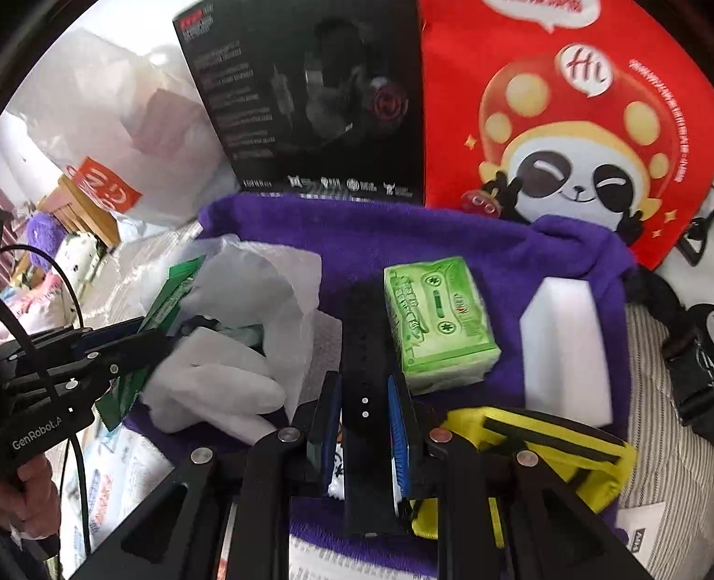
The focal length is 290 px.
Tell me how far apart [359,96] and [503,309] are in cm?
18.5

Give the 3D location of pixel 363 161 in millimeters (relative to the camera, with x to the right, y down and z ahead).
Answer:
(5, -111, 227)

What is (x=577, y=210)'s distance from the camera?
0.155 m

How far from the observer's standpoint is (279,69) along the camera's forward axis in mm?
169

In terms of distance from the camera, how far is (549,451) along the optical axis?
82 mm

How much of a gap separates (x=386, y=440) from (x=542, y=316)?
0.346 feet

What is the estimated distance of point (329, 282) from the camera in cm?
21.0

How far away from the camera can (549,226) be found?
0.164m

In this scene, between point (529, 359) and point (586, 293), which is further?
point (529, 359)

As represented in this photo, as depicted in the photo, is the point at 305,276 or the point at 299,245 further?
the point at 299,245

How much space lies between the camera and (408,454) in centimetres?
7.0

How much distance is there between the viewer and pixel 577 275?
15.6 centimetres

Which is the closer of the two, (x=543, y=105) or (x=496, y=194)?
(x=543, y=105)

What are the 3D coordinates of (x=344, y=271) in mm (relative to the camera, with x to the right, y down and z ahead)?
(-10, -14, 213)

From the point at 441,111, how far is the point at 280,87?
0.423 feet

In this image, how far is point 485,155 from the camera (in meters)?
0.166
